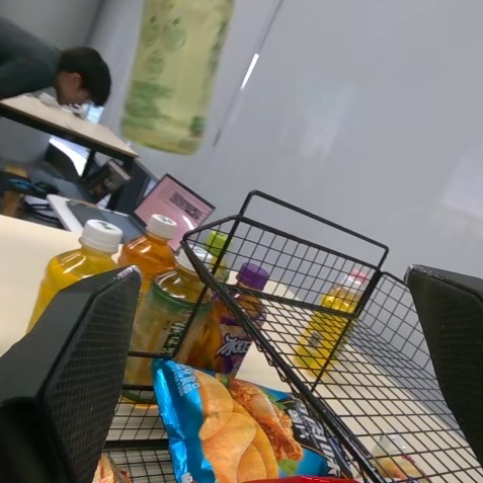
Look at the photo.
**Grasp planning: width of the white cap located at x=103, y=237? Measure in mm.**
about 29 mm

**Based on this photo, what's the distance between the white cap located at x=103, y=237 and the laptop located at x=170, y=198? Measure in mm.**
about 1147 mm

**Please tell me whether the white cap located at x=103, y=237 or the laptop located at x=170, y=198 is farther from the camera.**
the laptop

